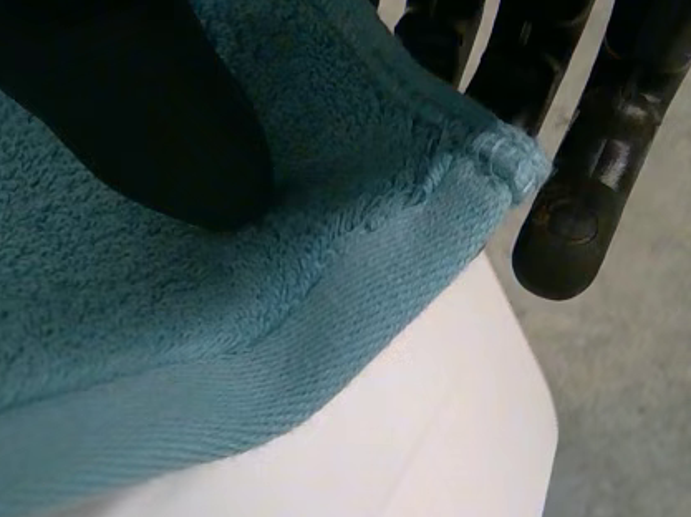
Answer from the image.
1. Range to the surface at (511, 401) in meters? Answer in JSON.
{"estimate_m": 0.492}
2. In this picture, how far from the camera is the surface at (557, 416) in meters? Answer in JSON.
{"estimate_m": 0.593}
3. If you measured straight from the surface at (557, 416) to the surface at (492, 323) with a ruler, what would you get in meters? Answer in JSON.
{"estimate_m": 0.139}
